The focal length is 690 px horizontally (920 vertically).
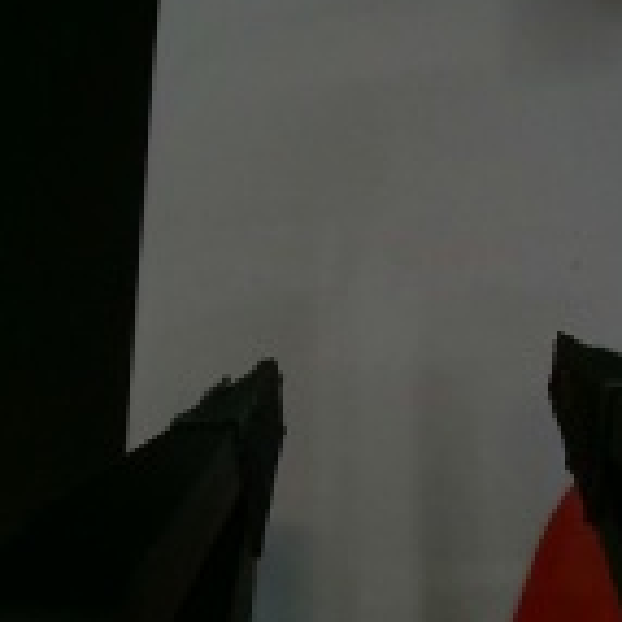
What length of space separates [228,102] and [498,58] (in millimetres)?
123

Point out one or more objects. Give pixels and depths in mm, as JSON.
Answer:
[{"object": "white board", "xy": [393, 228], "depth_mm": 281}]

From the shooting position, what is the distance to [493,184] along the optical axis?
272 millimetres

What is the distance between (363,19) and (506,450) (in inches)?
6.28

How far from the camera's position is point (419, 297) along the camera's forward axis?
0.270m

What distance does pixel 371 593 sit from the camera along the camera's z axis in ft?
0.818

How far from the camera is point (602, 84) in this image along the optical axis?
0.267 meters

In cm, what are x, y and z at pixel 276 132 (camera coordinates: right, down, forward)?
(-1.5, -6.0, 30.9)

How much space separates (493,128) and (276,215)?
97mm

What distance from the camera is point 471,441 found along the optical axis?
0.251 metres

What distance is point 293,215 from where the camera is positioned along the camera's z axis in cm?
29.7

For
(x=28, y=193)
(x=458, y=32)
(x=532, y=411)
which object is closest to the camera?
(x=532, y=411)

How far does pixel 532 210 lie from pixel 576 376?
0.484 feet

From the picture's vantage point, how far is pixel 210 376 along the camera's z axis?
29.0cm

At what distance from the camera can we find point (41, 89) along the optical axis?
1.172 ft

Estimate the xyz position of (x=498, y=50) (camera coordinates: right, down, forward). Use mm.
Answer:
(80, -84, 286)

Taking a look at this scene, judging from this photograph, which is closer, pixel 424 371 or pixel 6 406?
pixel 424 371
